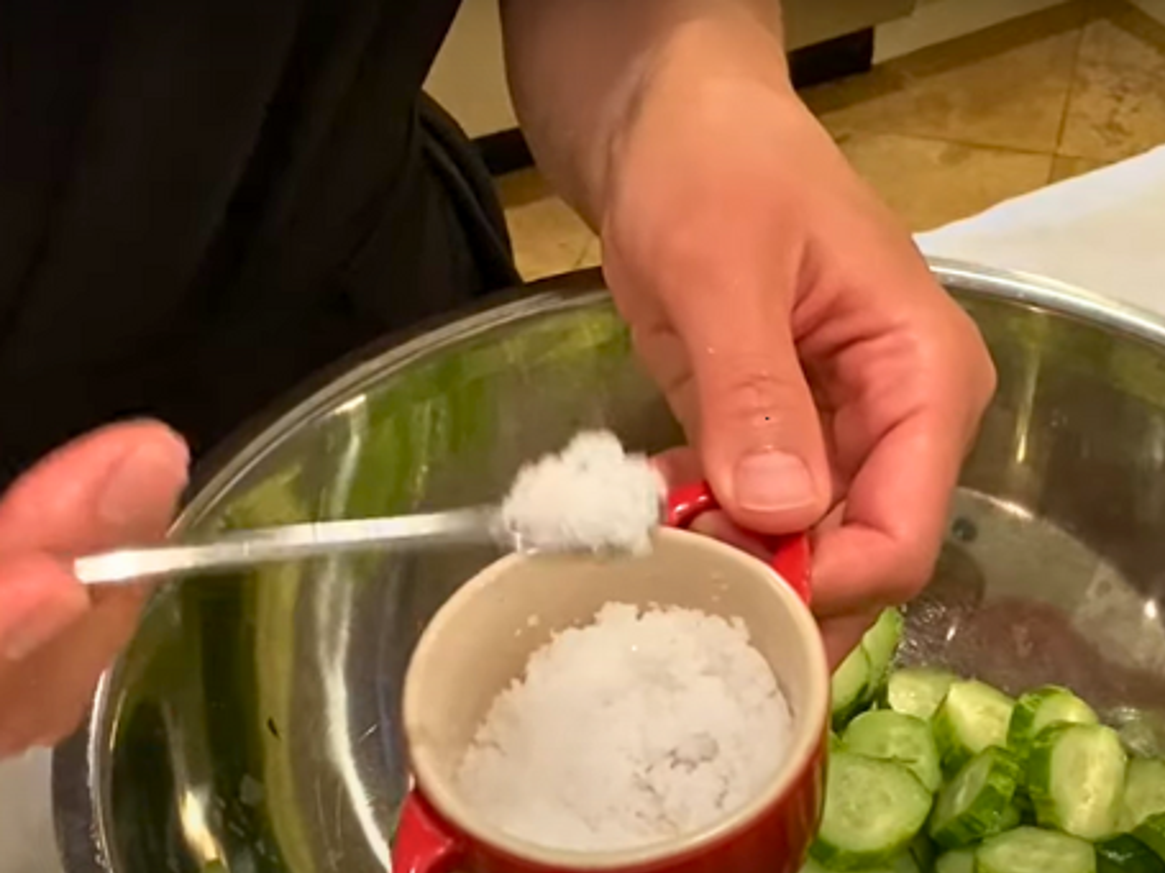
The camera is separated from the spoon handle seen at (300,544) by 54.6 centimeters.
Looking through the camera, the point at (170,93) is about 65.2 centimeters away.
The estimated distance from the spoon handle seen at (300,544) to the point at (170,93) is 15.8 centimeters.
